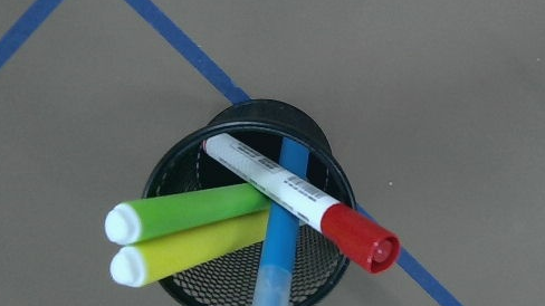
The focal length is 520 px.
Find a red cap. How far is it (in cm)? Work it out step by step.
Location: (360, 238)
Edges: (322, 216), (394, 261)
Apparent size = √((394 − 322)² + (261 − 216)²) = 85 px
Real size ≈ 3.3 cm
Distance = focal length × real size / apparent size = 520 × 3.3 / 85 = 20.2 cm
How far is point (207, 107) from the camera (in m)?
0.29
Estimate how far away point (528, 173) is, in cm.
31.7
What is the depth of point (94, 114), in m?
0.29
